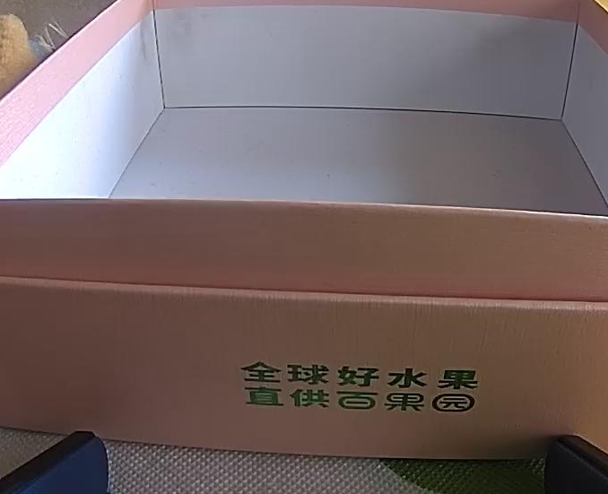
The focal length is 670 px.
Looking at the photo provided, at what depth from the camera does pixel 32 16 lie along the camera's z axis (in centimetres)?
40.3

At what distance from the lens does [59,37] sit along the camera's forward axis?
15.56 inches

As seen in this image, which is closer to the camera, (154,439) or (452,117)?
(154,439)

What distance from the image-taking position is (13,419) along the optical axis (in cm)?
15.4

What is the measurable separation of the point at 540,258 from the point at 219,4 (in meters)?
0.210

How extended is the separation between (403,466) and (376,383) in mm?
29

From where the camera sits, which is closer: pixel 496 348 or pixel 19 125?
pixel 496 348

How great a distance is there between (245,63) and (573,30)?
147 mm

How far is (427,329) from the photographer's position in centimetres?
12.5

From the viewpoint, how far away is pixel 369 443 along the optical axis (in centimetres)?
14.6

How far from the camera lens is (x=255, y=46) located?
0.935 feet

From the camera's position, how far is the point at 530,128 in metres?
0.285

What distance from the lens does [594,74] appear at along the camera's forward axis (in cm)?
24.7

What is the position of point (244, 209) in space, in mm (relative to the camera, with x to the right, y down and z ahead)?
(-10, -7, 116)

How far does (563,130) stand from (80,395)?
9.30 inches

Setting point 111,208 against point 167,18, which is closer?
point 111,208

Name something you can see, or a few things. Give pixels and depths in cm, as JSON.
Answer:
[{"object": "pink box", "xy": [360, 235], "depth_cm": 11.6}]

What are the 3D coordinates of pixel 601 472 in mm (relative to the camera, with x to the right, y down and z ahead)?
(52, 39, 104)
